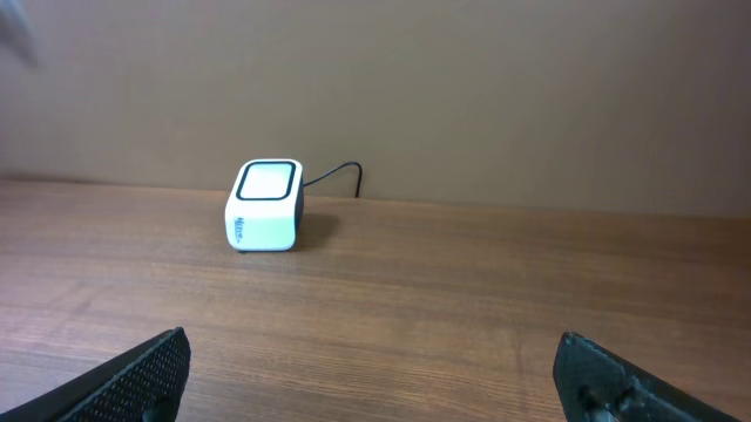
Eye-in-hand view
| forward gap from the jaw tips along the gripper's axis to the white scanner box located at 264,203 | 36.9 cm |
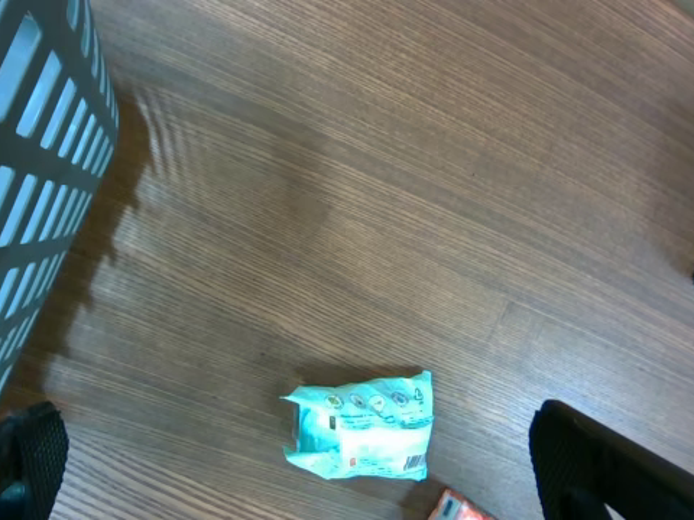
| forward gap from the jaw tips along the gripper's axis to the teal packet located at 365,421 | 16.7 cm |
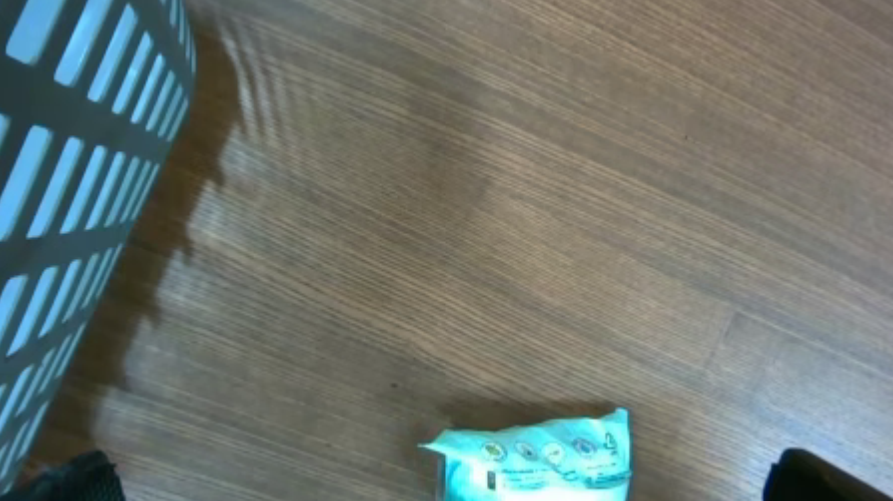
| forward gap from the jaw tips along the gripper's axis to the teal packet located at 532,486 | 16.4 cm |
